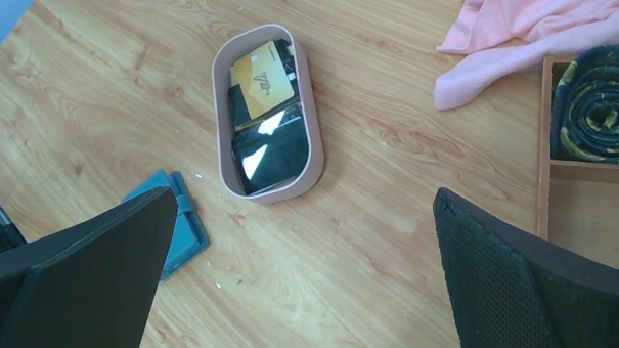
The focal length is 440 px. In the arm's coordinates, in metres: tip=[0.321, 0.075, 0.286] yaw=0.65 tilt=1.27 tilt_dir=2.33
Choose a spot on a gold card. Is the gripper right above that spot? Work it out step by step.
Gold card: pixel (259, 75)
Where the gripper would land: (416, 269)
Gap right in the picture ~ -0.150 m
Gap up in the picture ~ 0.209 m
Picture right, in the arm's axes = (cos(yaw), sin(yaw)) = (cos(0.65), sin(0.65)) = (0.796, 0.605)
Picture up, in the arm's axes = (-sin(yaw), cos(yaw)) = (-0.605, 0.796)
Move = gap right * picture right + gap up * picture up = -0.150 * (0.796, 0.605) + 0.209 * (-0.605, 0.796) = (-0.246, 0.076) m
New position = tip + move = (0.321, 0.075) + (-0.246, 0.076) = (0.075, 0.151) m
Distance to move = sqrt((-0.246)**2 + 0.076**2) = 0.257 m
Lined up (within 0.02 m)? 0.257 >= 0.02, so no
